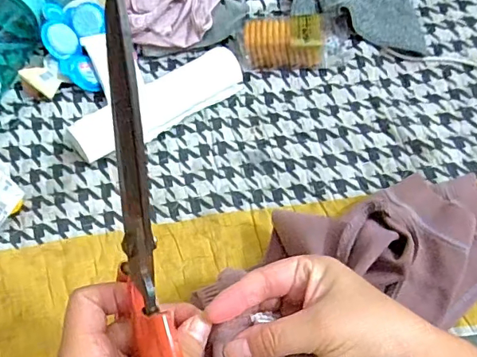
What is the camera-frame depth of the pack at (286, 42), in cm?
51.8
